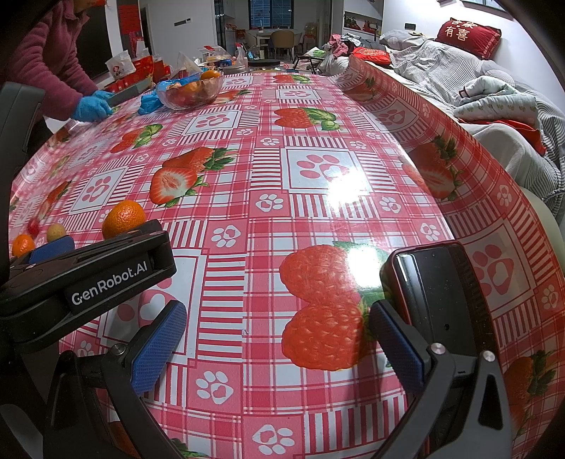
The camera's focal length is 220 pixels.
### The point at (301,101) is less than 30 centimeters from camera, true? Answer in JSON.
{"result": true}

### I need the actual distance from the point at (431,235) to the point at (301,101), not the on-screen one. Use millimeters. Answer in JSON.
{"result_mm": 136}

